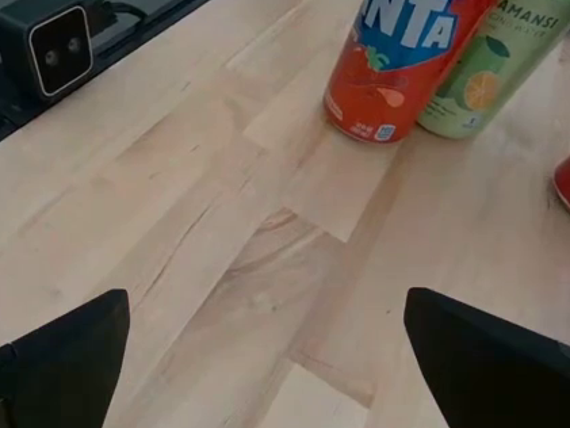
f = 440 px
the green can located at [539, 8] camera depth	0.227 m
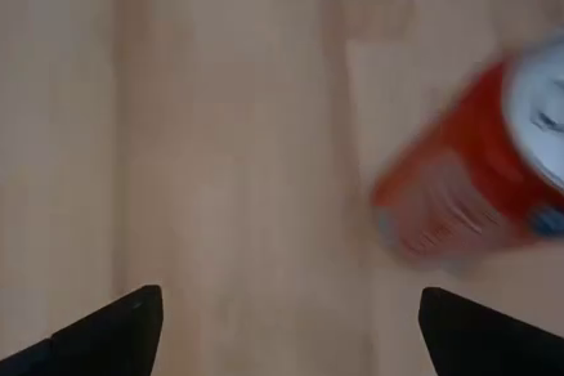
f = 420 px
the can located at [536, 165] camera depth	0.116 m
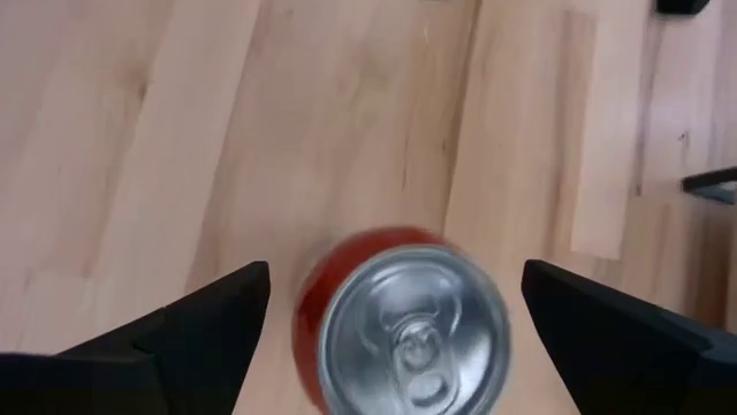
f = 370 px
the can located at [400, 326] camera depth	0.097 m
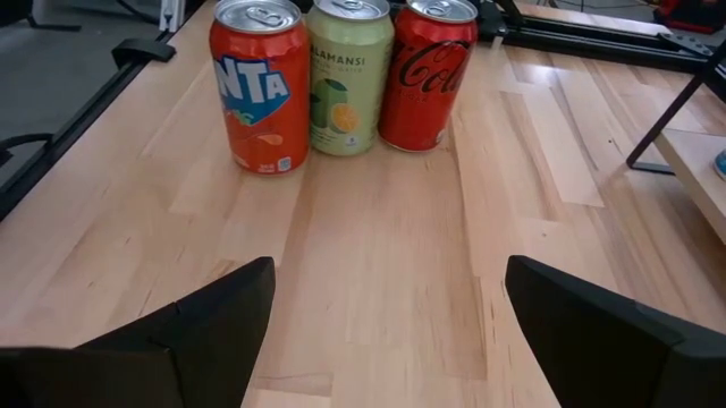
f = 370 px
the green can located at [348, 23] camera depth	0.248 m
